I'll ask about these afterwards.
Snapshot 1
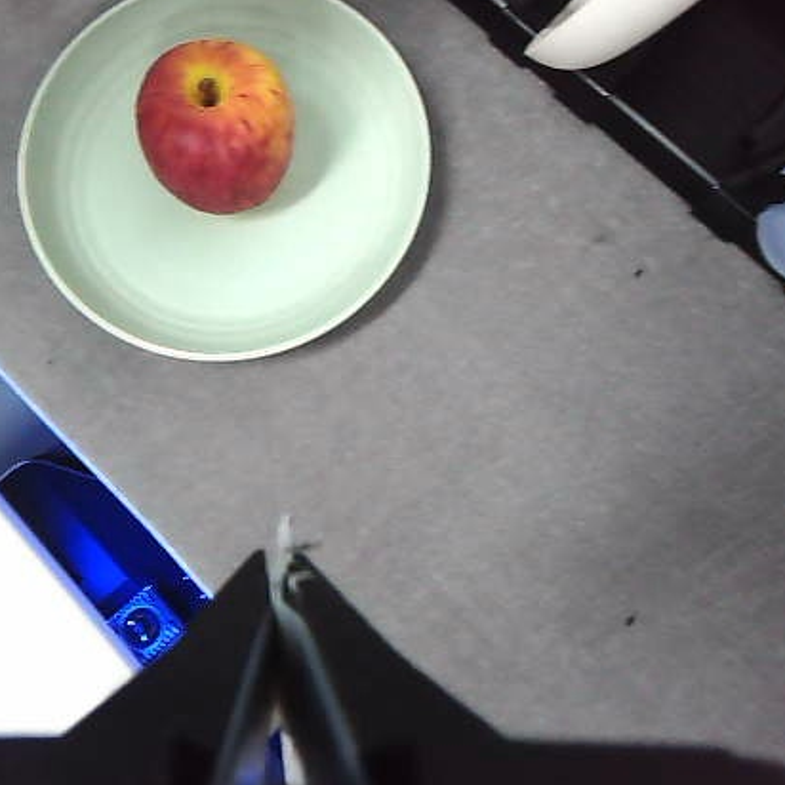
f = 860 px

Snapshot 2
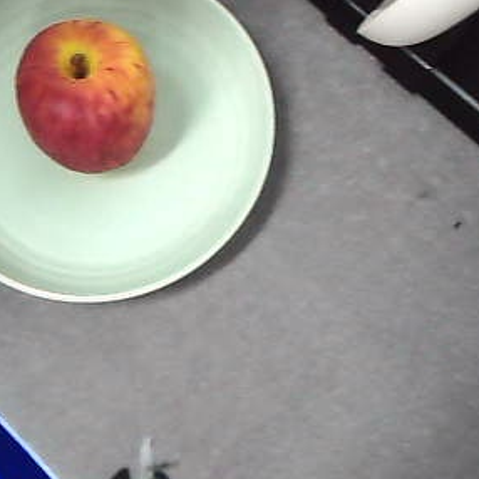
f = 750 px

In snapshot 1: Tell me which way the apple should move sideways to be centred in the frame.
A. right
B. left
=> A
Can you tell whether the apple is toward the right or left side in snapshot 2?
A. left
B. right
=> A
